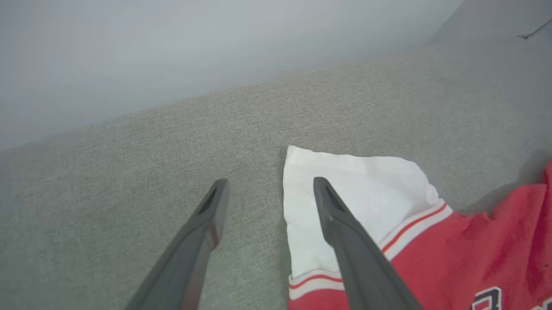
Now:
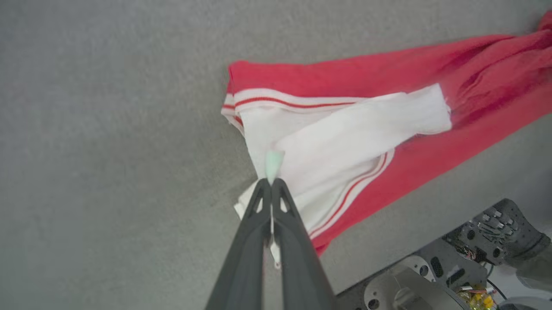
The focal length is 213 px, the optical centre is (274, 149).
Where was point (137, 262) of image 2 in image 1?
out of view
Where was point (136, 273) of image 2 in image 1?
out of view
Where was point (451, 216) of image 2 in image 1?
out of view
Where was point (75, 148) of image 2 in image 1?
out of view
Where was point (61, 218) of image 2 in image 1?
out of view
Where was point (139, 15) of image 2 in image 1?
[135, 228]
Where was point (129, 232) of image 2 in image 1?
out of view
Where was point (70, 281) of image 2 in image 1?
out of view
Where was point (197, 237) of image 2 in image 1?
out of view
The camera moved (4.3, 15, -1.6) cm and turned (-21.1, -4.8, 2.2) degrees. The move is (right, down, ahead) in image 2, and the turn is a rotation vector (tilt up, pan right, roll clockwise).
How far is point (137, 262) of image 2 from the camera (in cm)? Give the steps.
In image 1: out of view, so can't triangulate
Depth by eye ≈ 22.3 cm
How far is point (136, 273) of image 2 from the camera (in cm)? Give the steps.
In image 1: out of view, so can't triangulate
Depth by eye ≈ 22.4 cm
